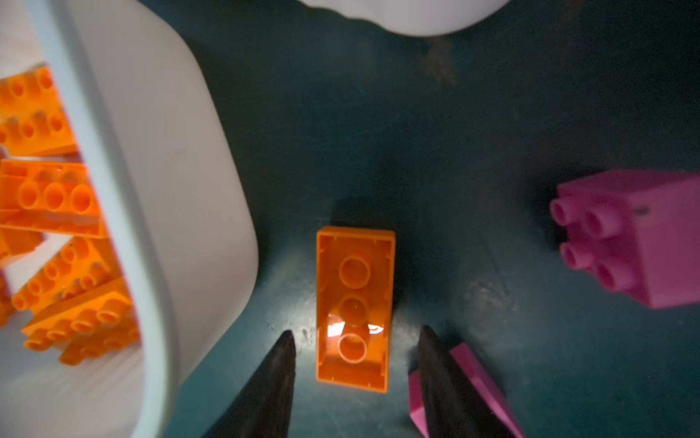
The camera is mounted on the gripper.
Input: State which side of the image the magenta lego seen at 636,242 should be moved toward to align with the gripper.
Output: left
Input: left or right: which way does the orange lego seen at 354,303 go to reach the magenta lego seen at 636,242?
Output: right
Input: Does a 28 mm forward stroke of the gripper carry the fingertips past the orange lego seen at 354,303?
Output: yes
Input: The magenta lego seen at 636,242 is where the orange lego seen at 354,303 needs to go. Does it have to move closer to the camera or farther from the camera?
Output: closer
